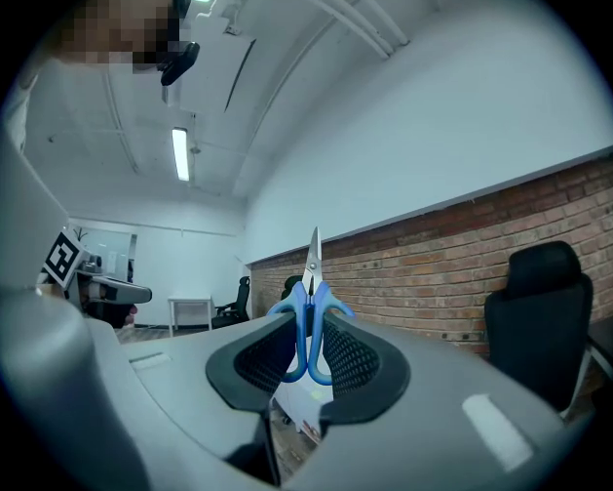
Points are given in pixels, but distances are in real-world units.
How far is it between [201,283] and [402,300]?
3.525 meters

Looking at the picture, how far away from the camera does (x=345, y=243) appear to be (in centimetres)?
111.5

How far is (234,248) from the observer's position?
334.4 cm

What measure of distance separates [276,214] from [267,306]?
1.526 meters

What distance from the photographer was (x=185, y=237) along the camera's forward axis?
272.9 cm

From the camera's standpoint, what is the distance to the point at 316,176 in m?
1.254

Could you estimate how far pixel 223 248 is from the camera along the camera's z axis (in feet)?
10.495

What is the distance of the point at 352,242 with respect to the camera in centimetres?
105.8

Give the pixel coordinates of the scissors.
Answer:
(310,288)

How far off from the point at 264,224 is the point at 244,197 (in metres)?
1.877

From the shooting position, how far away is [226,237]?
129.19 inches

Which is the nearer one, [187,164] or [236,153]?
[187,164]

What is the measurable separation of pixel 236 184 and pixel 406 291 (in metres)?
3.547

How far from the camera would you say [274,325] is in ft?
0.271

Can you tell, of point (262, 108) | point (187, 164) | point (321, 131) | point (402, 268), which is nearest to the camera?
point (402, 268)

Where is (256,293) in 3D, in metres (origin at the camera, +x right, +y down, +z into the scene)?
(-1.024, 0.988, 2.873)

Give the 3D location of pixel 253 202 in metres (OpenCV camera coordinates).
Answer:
(-1.150, -0.932, 3.025)
